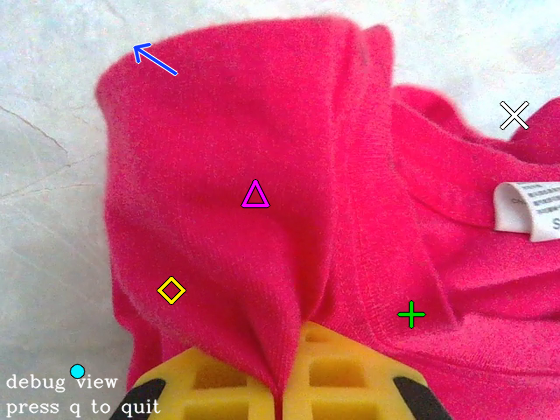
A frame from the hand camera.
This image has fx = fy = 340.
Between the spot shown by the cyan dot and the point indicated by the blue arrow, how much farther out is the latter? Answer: 2.1 cm.
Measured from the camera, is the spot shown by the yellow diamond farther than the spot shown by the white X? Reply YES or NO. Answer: NO.
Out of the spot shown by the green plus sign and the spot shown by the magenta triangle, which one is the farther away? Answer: The spot shown by the green plus sign.
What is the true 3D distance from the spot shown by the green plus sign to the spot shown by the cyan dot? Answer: 10.3 cm.
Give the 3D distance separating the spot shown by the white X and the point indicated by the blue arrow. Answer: 27.9 cm.
